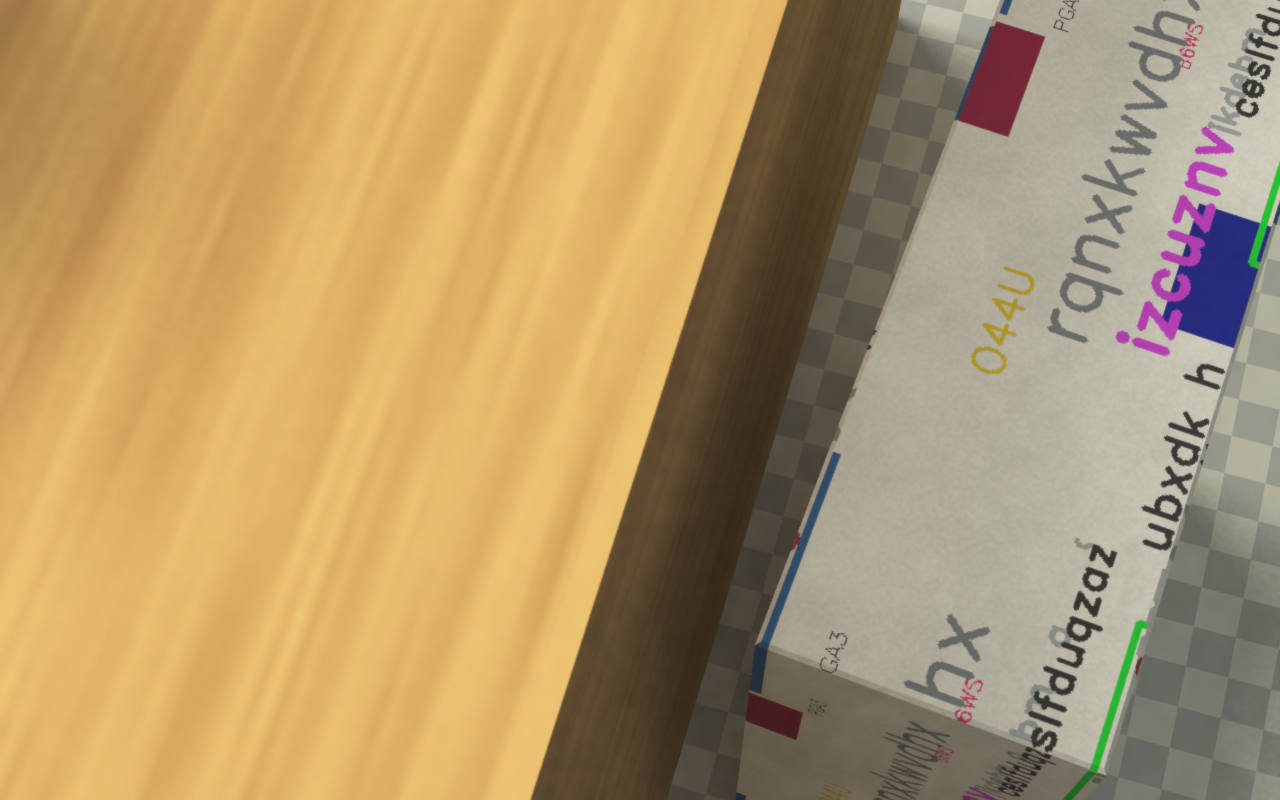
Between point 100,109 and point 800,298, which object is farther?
point 800,298

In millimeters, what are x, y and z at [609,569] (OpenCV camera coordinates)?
(-4, 24, 287)

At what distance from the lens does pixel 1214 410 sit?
0.35 meters

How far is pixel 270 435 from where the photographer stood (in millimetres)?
290

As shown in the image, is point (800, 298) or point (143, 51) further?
point (800, 298)

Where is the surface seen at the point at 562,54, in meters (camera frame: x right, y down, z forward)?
(-0.012, -0.052, 0.312)

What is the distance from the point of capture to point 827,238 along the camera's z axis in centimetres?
57.8

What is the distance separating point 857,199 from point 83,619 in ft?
1.22

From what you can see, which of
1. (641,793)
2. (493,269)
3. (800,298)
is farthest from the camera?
(800,298)

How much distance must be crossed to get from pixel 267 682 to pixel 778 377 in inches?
10.74

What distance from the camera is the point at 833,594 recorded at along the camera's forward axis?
34.4cm

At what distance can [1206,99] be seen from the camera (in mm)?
378

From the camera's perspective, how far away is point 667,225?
0.987 feet

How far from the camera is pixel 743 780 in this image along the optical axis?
443 mm

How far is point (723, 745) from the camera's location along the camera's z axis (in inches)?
21.79

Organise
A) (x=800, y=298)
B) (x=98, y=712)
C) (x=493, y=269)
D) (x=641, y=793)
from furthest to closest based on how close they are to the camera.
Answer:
(x=800, y=298) > (x=641, y=793) > (x=493, y=269) > (x=98, y=712)

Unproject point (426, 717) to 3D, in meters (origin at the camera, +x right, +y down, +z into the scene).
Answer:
(-0.028, 0.042, 0.274)

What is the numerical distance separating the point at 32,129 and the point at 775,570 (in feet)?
1.00

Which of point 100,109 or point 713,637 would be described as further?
point 713,637

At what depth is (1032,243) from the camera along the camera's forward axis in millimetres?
367

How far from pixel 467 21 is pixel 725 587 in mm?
264

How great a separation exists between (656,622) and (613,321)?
9.9cm
